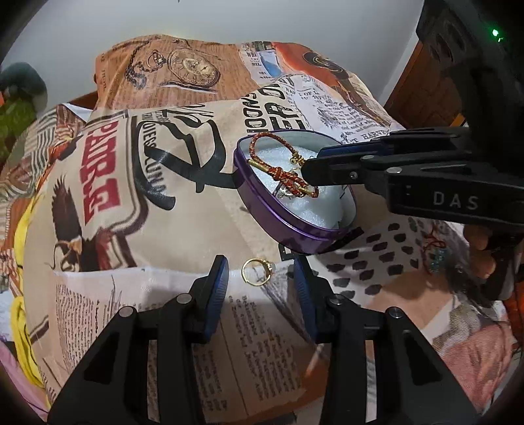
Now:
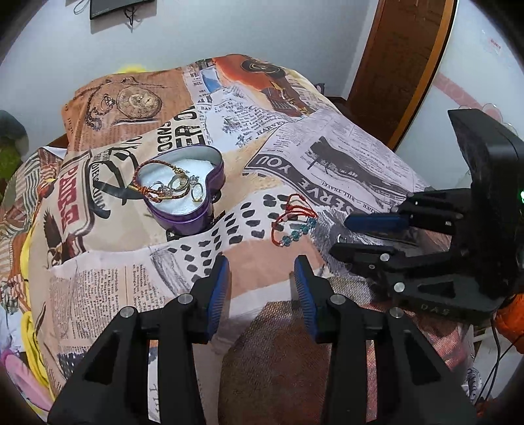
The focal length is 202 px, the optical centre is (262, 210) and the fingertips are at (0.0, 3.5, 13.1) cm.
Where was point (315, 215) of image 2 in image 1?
[445, 246]
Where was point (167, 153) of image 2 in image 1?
[272, 132]
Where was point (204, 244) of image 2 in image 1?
[336, 268]
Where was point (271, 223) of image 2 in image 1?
[420, 251]
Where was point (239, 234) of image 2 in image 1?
[398, 263]
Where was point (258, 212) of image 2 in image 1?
[409, 238]
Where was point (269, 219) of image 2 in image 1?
[418, 247]
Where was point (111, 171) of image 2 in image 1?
[176, 137]
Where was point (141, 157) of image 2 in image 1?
[224, 128]
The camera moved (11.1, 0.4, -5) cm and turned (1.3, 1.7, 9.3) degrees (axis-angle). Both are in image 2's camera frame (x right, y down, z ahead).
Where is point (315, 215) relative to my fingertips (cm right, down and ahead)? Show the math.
In image 1: (445, 246)
Lens distortion: too large to triangulate
Depth by eye ≈ 18.1 cm
Right of the camera = (x - centre x) · depth / focal length = (315 - 262) · 18.1 / 202 = 4.7 cm
Down from the camera = (y - centre y) · depth / focal length = (215 - 210) · 18.1 / 202 = 0.4 cm
From the fingertips = (right, down, depth) - fingertips = (4.7, 0.4, 18.1) - (0.0, 3.5, 13.1) = (4.7, -3.1, 5.0) cm
Between the fingers? no
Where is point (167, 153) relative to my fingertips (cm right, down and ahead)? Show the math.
In image 1: (272, 132)
Lens distortion: too large to triangulate
Depth by eye ≈ 21.2 cm
Right of the camera ≈ -11.2 cm
Down from the camera ≈ -6.7 cm
From the fingertips = (right, down, depth) - fingertips = (-11.2, -6.7, 21.2) - (0.0, 3.5, 13.1) = (-11.2, -10.2, 8.1) cm
Between the fingers? no
